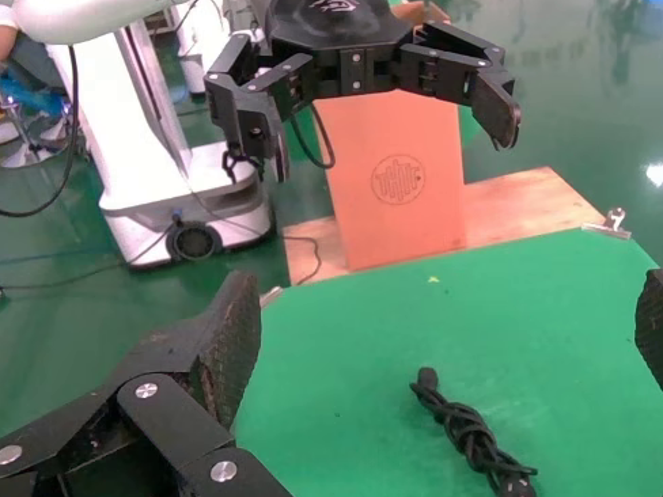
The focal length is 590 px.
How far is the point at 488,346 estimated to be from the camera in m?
0.59

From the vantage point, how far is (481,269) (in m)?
0.70

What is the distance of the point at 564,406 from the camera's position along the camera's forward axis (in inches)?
20.29

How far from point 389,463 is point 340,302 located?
22.4 cm

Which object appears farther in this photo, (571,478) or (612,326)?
(612,326)

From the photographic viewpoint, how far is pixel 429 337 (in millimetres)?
619

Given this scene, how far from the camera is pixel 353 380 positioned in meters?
0.59

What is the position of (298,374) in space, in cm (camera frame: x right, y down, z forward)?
(-3.2, 12.8, 60.9)

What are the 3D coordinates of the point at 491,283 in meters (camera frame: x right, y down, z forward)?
(0.187, 0.041, 0.675)

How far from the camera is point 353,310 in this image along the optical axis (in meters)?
0.67

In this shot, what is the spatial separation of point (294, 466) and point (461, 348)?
20.2 centimetres

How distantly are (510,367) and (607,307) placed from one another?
14.4 centimetres

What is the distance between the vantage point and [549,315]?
24.21 inches

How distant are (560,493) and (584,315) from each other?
21.9 centimetres

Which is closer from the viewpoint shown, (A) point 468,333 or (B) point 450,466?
(B) point 450,466

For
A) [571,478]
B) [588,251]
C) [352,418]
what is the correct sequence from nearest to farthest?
[571,478] → [352,418] → [588,251]

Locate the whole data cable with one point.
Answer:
(466,437)

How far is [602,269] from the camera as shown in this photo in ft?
2.17
